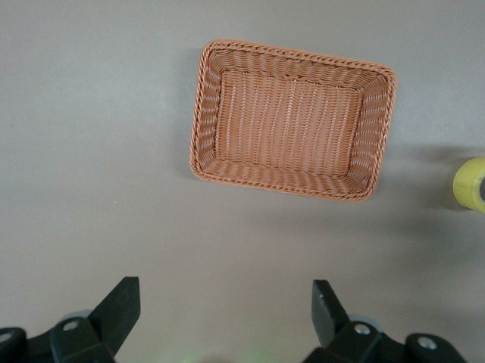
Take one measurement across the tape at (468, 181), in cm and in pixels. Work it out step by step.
Physical size ≈ 9.4 cm
Edge pixels: (469, 160), (469, 207)
Size in the image = 207 − 160 = 47 px
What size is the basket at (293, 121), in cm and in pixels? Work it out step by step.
Physical size ≈ 34.5 cm
Edge pixels: (194, 106), (386, 135)
Size in the image = √((386 − 194)² + (135 − 106)²) = 194 px
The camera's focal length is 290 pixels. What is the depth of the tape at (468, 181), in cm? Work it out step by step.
Depth = focal length × physical size ÷ size in the image = 290 × 9.4 ÷ 47 = 58.0 cm
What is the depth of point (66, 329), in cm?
10.3
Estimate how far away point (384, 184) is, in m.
0.602
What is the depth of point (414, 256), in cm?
63.0
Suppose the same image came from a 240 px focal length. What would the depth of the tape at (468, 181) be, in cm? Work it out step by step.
Depth = focal length × physical size ÷ size in the image = 240 × 9.4 ÷ 47 = 48.0 cm
